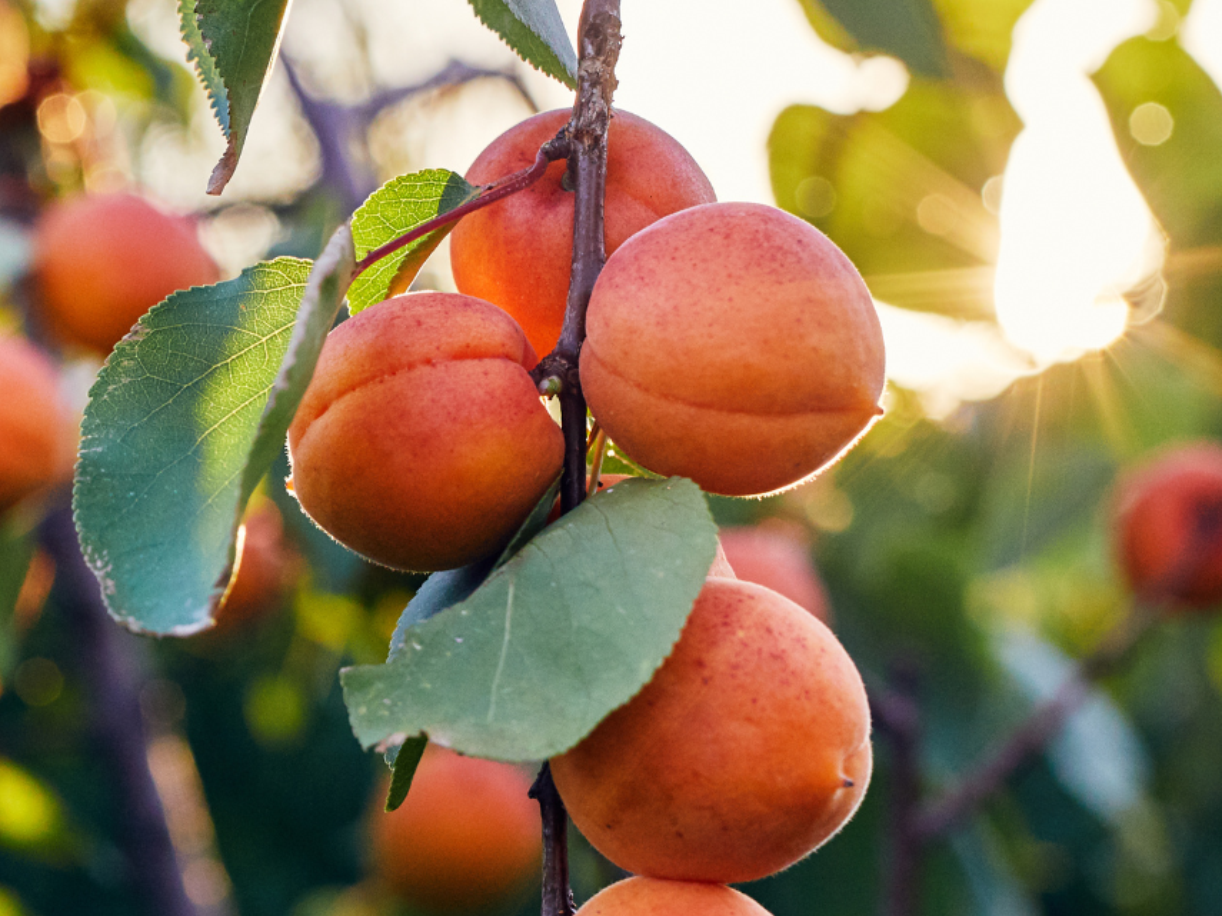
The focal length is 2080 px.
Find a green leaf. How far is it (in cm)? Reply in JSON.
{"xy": [548, 630], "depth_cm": 30.6}
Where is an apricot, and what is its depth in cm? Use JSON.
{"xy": [726, 746], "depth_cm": 31.2}
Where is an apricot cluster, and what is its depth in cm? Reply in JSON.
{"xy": [739, 670], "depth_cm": 31.3}
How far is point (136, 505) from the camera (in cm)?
32.3
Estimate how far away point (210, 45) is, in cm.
31.8
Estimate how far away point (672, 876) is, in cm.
32.5
